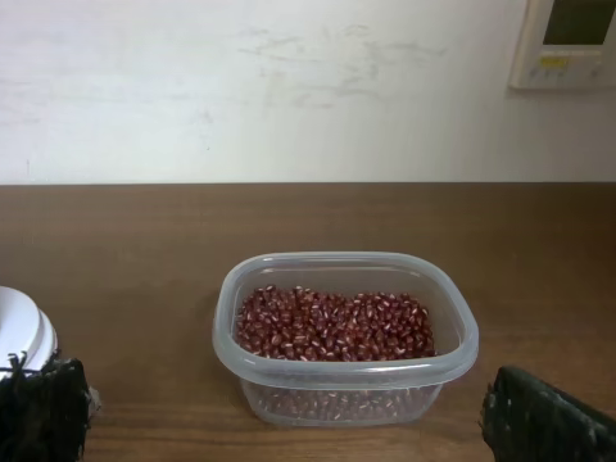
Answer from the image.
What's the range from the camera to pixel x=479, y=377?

31.7 centimeters

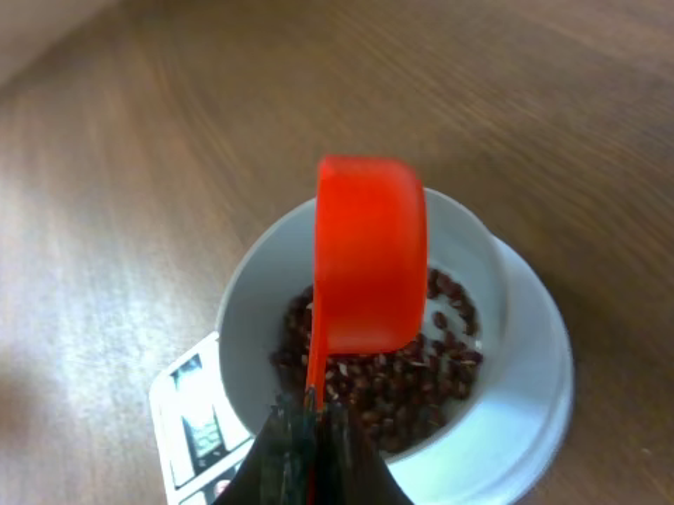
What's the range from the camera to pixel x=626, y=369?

21.0 centimeters

